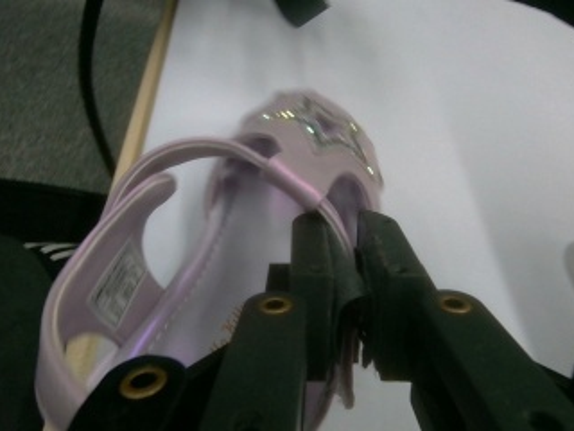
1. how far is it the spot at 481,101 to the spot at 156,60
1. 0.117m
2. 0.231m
2. 0.231m
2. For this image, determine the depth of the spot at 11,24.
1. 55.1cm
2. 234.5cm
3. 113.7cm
3. 113.7cm
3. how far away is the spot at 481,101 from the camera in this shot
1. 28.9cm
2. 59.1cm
1. 28.9cm
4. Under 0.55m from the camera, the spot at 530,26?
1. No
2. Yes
2. Yes
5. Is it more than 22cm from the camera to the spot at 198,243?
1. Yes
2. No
2. No
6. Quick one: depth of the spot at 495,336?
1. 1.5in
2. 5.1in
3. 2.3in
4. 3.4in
3. 2.3in
